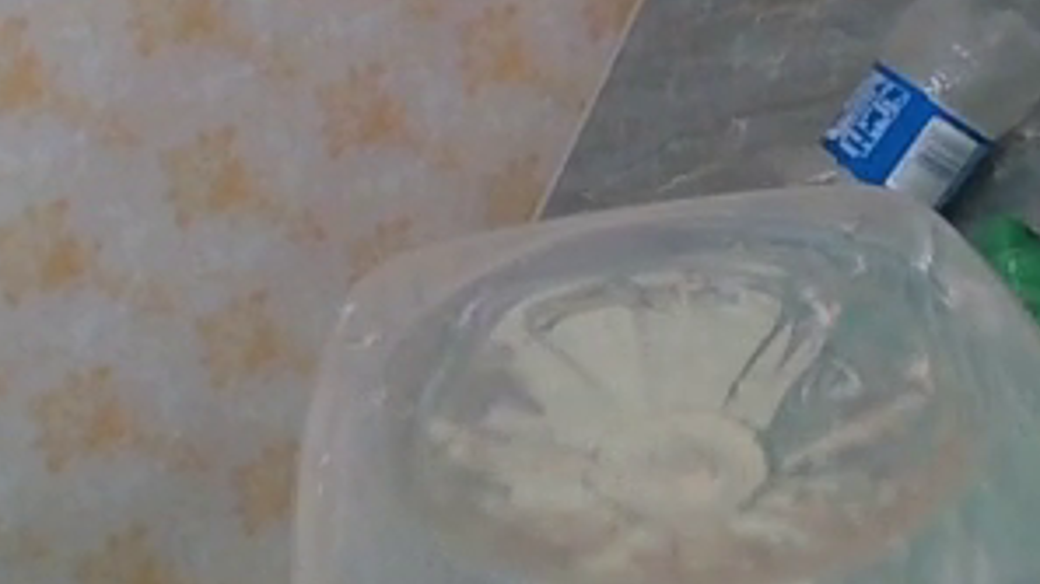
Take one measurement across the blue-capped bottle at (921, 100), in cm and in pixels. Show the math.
Actual size ≈ 5.5 cm
Edges: (872, 69), (993, 146)
Apparent size = √((993 - 872)² + (146 - 69)²) = 143 px
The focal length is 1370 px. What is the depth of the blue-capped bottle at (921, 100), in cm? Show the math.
Depth = focal length · actual size / apparent size = 1370 · 5.5 / 143 = 52.7 cm
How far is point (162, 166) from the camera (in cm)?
71.6
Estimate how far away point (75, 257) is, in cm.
69.7
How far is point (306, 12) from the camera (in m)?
0.750
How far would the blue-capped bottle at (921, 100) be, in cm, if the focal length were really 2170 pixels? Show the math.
Depth = focal length · actual size / apparent size = 2170 · 5.5 / 143 = 83.5 cm
